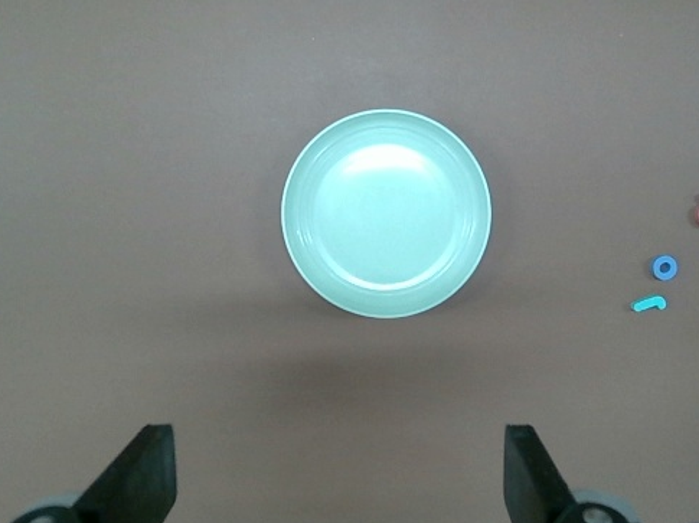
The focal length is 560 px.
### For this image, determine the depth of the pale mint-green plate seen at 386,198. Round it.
55 cm

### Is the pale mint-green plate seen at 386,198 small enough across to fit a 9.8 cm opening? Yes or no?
No

